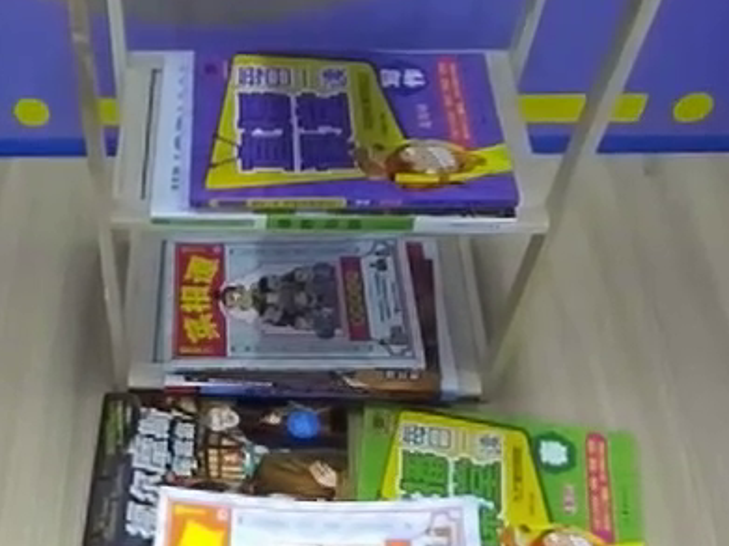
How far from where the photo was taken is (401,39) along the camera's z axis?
891 millimetres

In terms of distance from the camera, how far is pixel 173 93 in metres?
0.714

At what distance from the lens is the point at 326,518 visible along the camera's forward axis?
66.2 centimetres

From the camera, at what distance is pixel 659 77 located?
1009 millimetres
